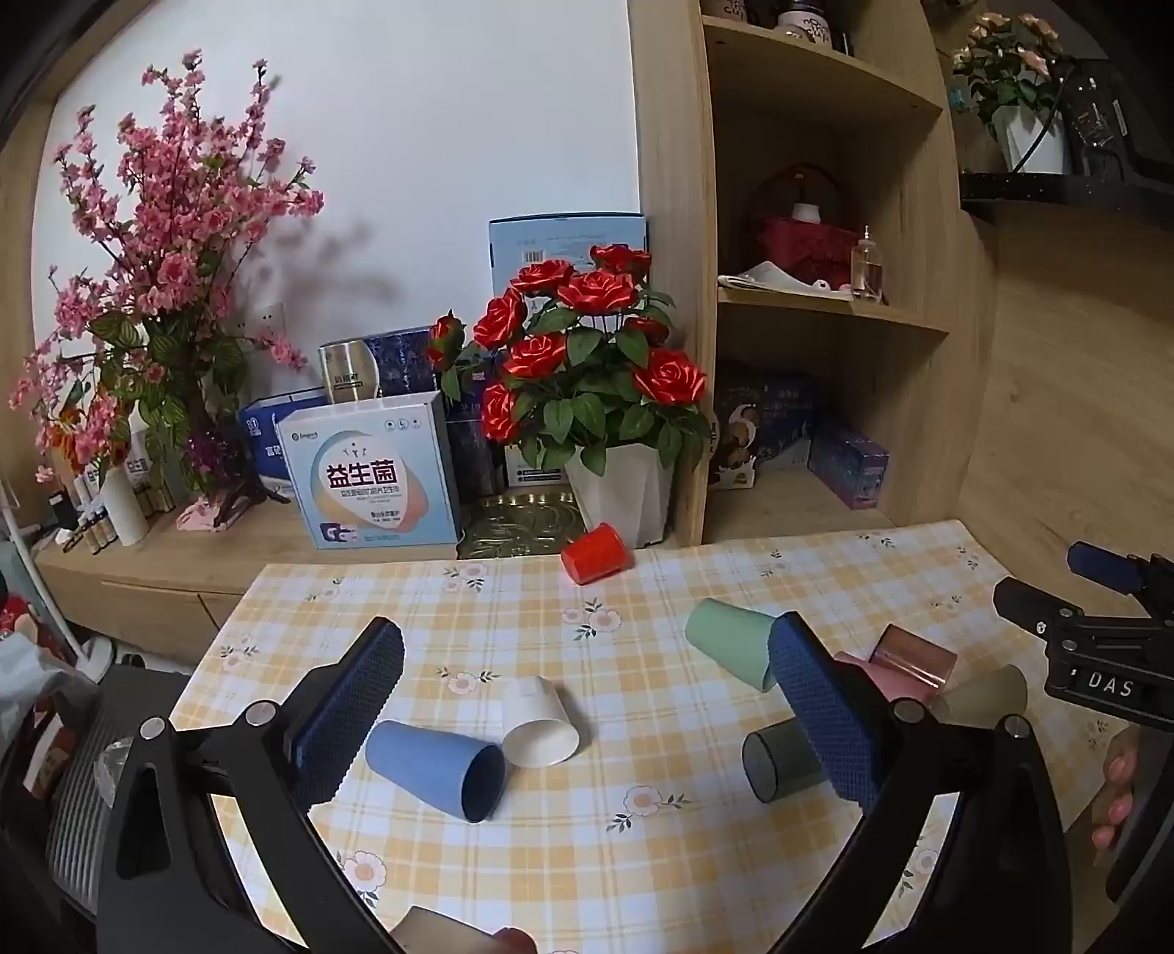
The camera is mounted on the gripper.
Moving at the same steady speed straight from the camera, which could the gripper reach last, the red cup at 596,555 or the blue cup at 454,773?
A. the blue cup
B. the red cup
B.
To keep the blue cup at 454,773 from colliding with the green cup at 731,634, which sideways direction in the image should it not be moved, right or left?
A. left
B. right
B.
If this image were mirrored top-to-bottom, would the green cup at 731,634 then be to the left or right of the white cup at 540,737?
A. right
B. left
A.
